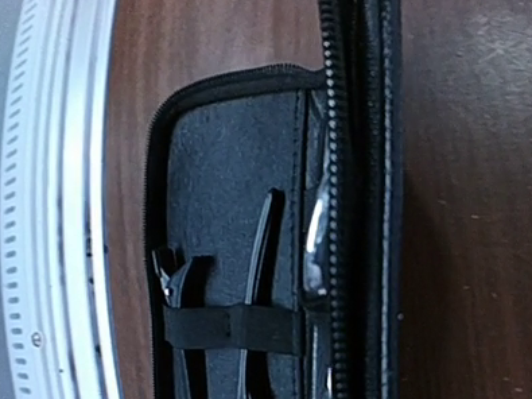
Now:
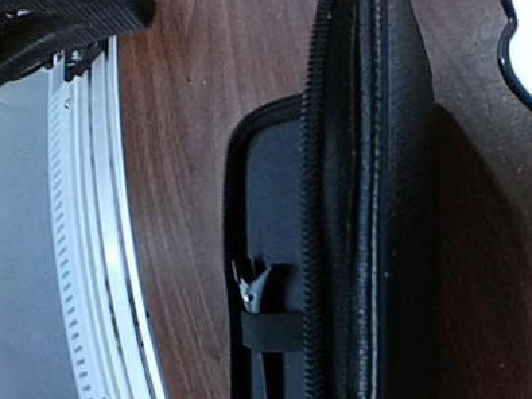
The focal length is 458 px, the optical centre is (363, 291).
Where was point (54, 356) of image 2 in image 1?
out of view
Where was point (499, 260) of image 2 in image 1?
out of view
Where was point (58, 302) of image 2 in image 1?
out of view
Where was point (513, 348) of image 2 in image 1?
out of view
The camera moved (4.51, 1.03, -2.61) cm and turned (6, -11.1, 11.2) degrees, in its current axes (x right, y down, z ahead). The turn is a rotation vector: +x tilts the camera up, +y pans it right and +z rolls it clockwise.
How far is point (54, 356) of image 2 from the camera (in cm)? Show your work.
Match in image 1: out of view, so can't triangulate
Depth by eye ≈ 36.1 cm
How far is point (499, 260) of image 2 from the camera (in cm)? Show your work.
Match in image 1: out of view, so can't triangulate
Depth by eye ≈ 17.9 cm
